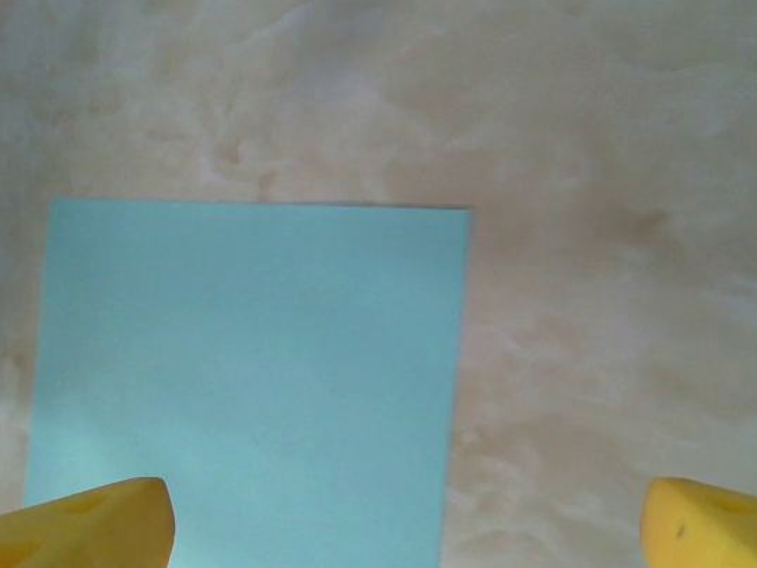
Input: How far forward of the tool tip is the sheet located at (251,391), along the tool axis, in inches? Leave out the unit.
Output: 4.1
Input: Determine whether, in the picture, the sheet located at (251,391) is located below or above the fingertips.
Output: above
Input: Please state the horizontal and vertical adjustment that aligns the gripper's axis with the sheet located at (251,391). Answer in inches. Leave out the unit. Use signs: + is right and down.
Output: [-2.3, 2.0]
